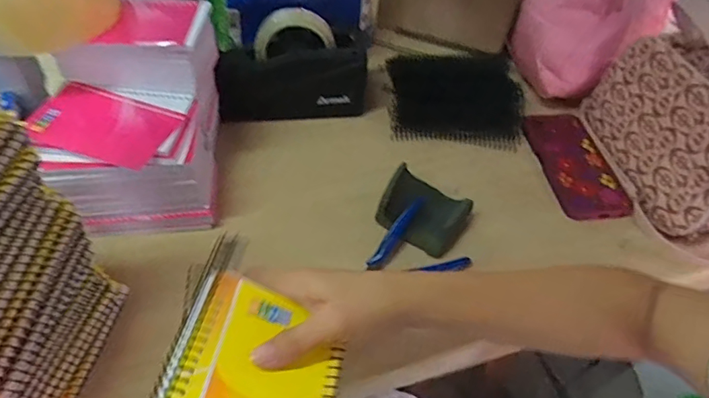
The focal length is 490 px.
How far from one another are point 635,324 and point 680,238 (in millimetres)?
247

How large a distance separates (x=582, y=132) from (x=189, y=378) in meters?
0.59

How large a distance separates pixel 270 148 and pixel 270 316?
0.32 m

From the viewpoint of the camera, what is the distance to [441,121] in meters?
0.68

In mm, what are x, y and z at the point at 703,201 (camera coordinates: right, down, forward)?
(359, 2, 501)

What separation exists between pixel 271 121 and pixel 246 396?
412 millimetres

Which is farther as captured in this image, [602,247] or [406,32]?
[406,32]

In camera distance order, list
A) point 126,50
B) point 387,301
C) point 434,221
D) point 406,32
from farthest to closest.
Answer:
point 406,32 > point 434,221 > point 126,50 > point 387,301

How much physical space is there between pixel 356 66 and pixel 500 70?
23.3cm

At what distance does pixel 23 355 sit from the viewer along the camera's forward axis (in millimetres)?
310

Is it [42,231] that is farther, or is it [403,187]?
[403,187]

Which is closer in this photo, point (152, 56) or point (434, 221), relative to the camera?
point (152, 56)

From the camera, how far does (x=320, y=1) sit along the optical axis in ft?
2.01

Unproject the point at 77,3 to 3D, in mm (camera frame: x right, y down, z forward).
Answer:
(-240, -170, 423)

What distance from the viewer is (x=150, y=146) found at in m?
0.45

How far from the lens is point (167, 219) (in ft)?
1.65

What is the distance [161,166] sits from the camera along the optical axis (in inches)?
17.22

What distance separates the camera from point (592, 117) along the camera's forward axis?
0.66 metres

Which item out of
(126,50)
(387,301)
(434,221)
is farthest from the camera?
(434,221)

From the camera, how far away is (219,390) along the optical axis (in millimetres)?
282

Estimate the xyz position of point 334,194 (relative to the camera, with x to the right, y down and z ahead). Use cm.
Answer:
(-2.3, -0.5, 57.3)

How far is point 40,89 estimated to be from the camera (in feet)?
1.83

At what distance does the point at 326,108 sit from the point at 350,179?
0.11m
